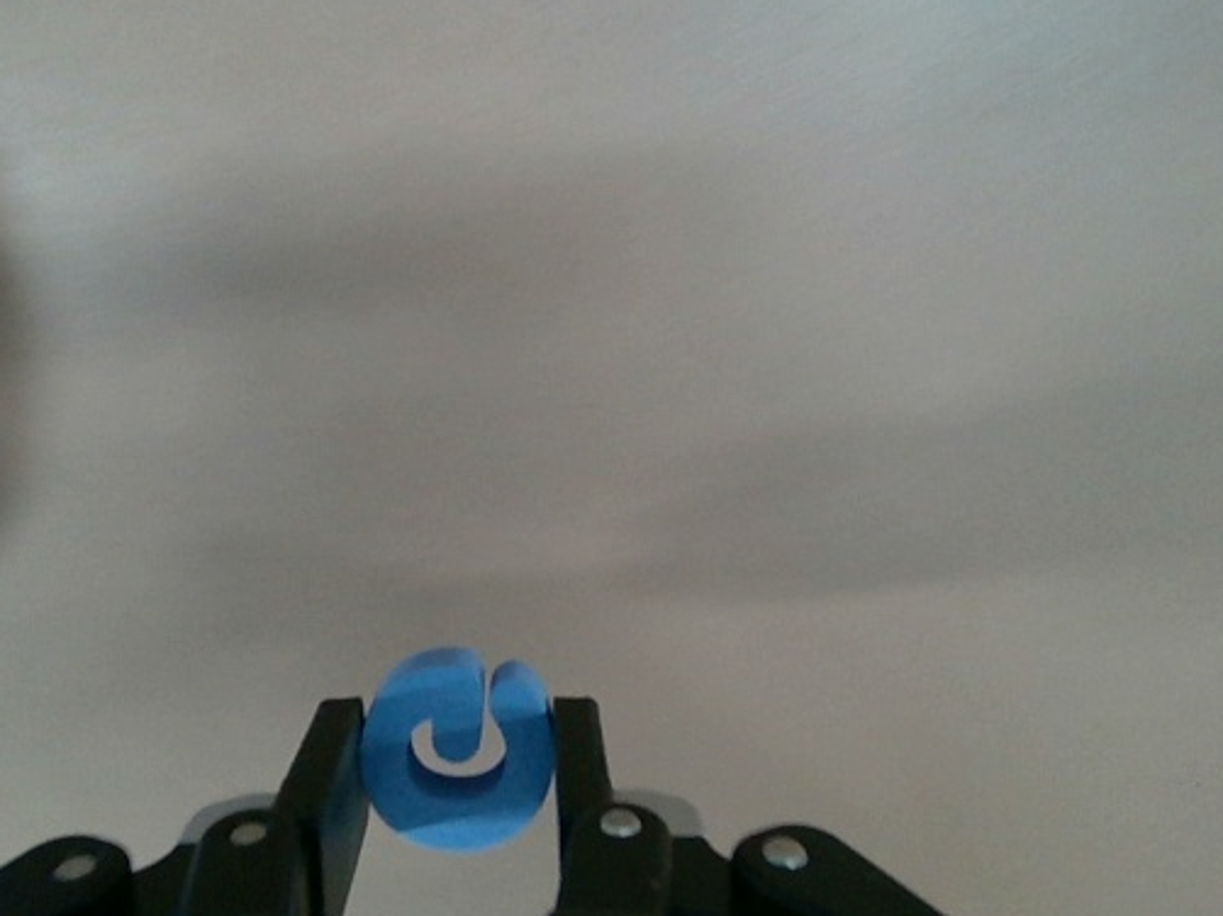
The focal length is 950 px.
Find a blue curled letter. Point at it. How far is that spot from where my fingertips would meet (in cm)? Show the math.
Where the fingertips would meet: pixel (457, 744), depth ≈ 16.4 cm
Blue curled letter: pixel (451, 812), depth ≈ 14.2 cm
Forward = object depth − fingertip depth = 14.2 − 16.4 = -2.2 cm
Right of the fingertips ≈ 0.1 cm
Down from the fingertips ≈ 0.3 cm
Total distance = √(forward² + right² + down²) = √((-2.2)² + 0.1² + 0.3²) = 2.2 cm
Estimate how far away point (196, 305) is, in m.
0.209
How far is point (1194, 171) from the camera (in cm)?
18.1
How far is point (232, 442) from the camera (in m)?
0.217
